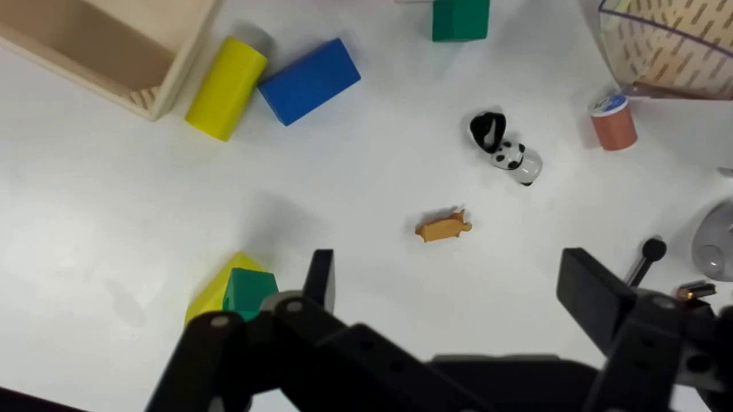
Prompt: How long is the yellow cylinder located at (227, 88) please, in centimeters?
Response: 6.0 centimeters

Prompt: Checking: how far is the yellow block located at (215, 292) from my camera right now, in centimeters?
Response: 29.4 centimeters

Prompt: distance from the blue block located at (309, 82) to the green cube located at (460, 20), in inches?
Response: 4.5 inches

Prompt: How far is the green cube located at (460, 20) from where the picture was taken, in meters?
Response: 0.288 meters

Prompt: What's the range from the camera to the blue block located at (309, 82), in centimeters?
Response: 26.9 centimeters

